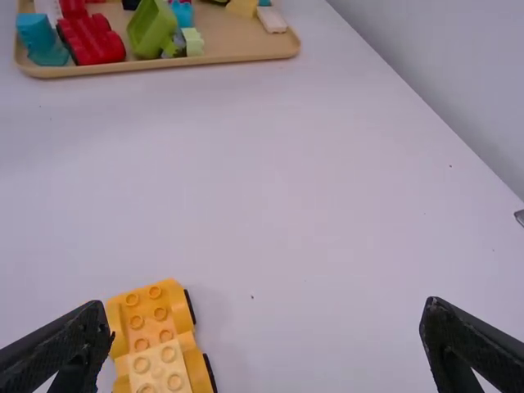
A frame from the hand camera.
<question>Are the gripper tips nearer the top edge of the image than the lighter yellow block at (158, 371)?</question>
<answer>yes</answer>
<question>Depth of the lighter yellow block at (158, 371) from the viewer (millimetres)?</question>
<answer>185 mm</answer>
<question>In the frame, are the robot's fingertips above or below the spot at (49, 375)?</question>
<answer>above</answer>
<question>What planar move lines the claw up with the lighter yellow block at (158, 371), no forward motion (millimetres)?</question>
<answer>left 62 mm, down 97 mm</answer>
